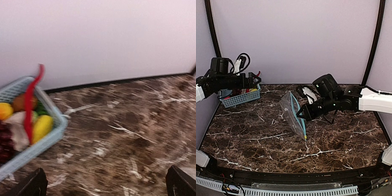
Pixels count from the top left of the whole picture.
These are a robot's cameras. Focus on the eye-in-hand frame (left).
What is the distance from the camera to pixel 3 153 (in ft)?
0.93

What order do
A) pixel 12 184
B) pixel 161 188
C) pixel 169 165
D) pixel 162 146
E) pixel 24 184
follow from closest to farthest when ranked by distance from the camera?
pixel 24 184 → pixel 12 184 → pixel 161 188 → pixel 169 165 → pixel 162 146

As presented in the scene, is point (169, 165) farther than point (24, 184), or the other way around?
point (169, 165)

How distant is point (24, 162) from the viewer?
12.81 inches

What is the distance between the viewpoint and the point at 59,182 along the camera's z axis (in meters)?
0.33

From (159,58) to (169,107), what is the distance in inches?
8.98

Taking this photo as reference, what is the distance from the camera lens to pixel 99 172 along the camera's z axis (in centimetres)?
36.2

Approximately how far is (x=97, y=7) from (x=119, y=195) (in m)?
0.51

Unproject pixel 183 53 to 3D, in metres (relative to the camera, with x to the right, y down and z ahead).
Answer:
(0.437, -0.230, 0.635)

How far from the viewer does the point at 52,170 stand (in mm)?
341

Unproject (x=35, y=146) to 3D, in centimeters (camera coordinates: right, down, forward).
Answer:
(-15.0, 11.5, 31.3)

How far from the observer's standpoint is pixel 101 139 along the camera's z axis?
1.394 ft

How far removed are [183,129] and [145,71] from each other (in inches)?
12.28

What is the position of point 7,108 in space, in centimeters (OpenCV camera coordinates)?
(-26.3, 3.0, 36.4)

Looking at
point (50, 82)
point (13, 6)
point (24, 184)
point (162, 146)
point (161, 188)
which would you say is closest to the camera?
point (24, 184)

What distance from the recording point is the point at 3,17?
0.883 ft

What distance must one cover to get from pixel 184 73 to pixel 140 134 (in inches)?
23.05

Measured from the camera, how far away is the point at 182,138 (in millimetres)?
475

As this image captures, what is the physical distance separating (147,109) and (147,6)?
369 mm

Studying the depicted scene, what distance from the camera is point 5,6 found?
9.95 inches

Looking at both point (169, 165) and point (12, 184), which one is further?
point (169, 165)

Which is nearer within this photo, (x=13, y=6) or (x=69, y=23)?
(x=13, y=6)

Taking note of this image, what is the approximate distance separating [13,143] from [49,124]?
0.12 m
